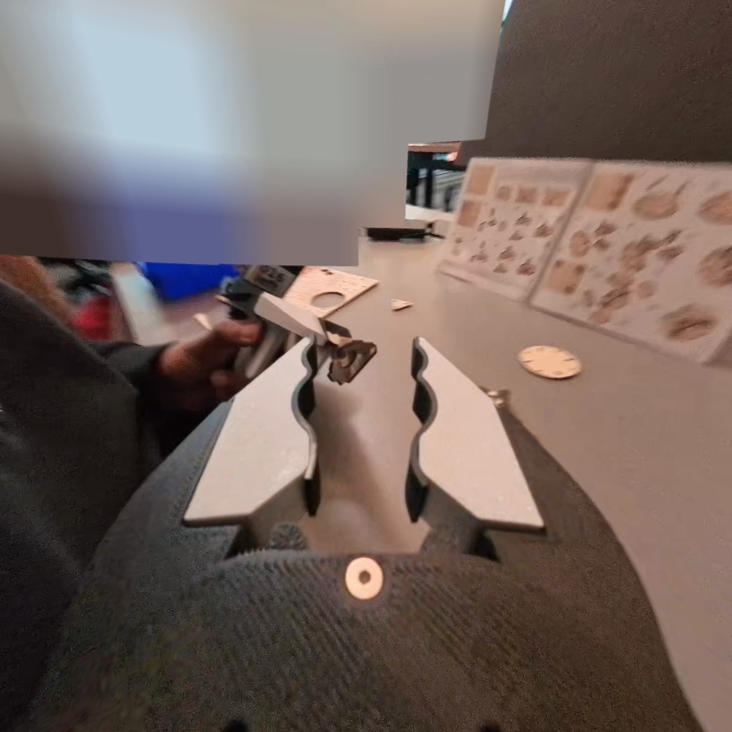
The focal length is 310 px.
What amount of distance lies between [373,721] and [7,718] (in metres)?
0.153

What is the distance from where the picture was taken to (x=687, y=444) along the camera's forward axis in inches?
9.31

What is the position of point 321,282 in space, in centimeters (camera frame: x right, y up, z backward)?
(-7.3, 13.9, -51.1)

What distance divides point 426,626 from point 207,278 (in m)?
0.570

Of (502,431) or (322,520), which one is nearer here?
(502,431)

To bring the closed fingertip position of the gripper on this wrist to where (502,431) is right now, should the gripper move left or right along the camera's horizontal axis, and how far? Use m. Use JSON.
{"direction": "right", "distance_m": 0.037}

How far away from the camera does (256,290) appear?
20.6cm

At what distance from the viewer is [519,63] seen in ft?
1.382

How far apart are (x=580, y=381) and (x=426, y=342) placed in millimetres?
253

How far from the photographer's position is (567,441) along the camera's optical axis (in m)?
0.246

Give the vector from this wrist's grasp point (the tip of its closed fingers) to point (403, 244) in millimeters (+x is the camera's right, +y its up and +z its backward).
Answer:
(79, 238, -487)

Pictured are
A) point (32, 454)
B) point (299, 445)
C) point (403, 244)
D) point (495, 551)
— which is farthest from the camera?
point (403, 244)

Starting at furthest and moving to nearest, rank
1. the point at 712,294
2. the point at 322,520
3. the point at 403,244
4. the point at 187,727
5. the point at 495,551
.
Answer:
the point at 403,244, the point at 712,294, the point at 322,520, the point at 495,551, the point at 187,727

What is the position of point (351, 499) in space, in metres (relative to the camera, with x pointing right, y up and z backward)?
(-0.010, -0.096, -0.220)

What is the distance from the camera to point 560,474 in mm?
72

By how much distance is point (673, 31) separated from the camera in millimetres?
311

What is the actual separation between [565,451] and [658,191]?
0.293 meters

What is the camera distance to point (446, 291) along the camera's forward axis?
1.521ft

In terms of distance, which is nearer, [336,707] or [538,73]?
[336,707]

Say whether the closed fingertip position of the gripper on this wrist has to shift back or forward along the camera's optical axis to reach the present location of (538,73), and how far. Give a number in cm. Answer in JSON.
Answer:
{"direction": "forward", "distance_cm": 25.2}

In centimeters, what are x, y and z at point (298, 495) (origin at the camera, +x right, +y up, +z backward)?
(-1.5, -2.9, -6.9)

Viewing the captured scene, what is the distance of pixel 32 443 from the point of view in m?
0.155

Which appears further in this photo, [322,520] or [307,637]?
[322,520]

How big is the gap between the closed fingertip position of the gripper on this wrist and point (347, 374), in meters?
0.032

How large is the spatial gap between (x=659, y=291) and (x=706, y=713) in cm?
33.7

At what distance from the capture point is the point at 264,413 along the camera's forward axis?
88 millimetres

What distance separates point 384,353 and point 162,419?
0.224 m
